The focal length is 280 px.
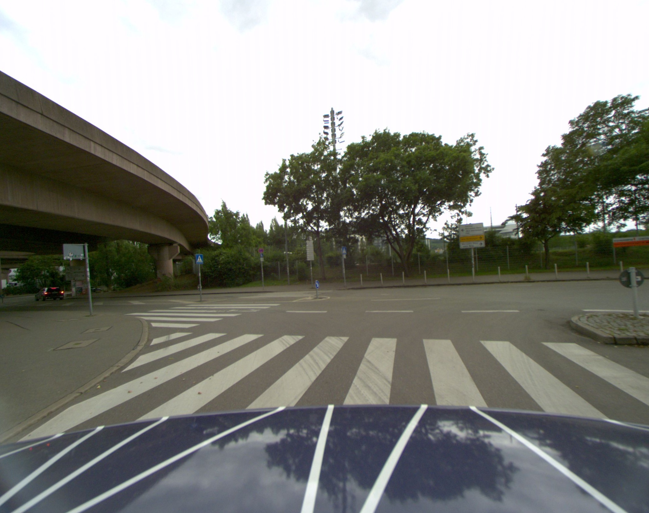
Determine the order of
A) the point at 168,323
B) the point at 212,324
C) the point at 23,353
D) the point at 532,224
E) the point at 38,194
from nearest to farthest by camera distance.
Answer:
the point at 23,353 → the point at 212,324 → the point at 168,323 → the point at 38,194 → the point at 532,224

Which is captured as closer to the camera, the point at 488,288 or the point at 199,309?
the point at 199,309

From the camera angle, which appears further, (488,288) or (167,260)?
(167,260)

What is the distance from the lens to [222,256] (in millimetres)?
33389

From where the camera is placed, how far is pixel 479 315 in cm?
828

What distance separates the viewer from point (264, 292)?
23.4m

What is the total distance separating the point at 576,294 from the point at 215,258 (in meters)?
33.2

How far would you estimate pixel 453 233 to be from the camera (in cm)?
2670

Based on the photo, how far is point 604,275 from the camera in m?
16.9

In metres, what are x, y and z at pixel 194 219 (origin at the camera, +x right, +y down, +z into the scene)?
(-16.20, -4.49, 35.13)

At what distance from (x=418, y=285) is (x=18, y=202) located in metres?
22.5

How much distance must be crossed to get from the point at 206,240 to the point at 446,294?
2470 inches

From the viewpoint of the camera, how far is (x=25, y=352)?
620 centimetres

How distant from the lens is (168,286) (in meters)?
35.2

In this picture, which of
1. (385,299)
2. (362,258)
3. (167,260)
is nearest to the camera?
(385,299)

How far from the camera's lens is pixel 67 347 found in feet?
21.4

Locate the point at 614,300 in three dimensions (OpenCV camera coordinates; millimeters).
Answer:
(10302, 1573, 9453)

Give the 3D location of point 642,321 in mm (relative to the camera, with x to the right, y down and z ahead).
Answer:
(6806, 1384, 5660)

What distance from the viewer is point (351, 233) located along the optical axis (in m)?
31.0

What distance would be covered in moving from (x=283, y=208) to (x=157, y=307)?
1213cm

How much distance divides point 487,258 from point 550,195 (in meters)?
7.29

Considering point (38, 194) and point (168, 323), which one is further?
point (38, 194)

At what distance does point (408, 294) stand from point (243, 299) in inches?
406
